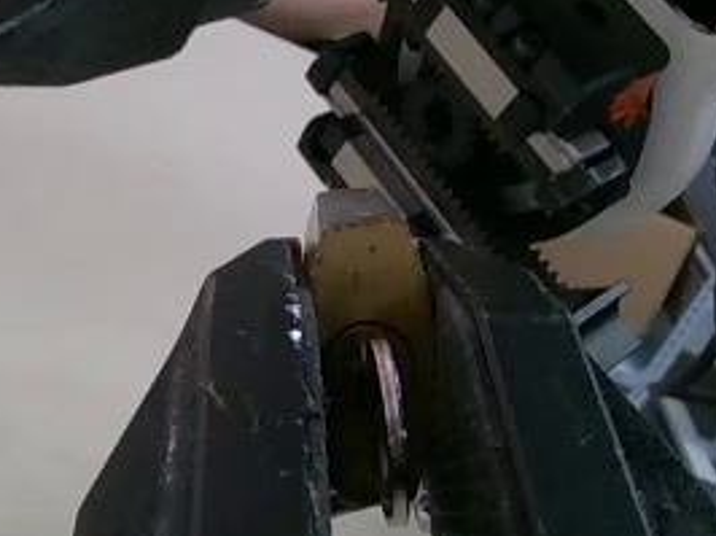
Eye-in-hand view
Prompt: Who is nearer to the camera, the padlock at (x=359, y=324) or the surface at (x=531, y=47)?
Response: the padlock at (x=359, y=324)

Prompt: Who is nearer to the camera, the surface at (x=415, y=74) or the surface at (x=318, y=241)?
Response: the surface at (x=318, y=241)

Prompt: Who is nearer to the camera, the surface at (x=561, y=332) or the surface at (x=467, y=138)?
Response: the surface at (x=561, y=332)

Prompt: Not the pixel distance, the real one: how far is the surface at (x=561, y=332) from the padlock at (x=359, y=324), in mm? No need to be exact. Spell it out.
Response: eighteen millimetres

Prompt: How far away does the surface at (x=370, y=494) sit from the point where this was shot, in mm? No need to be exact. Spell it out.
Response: eighty-six millimetres

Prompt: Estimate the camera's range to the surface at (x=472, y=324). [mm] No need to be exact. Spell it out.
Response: eighty millimetres

